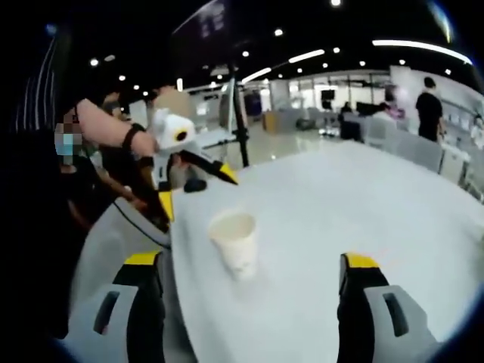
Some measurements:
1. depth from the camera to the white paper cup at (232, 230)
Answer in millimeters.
234 mm
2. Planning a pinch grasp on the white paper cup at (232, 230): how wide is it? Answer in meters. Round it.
0.05 m
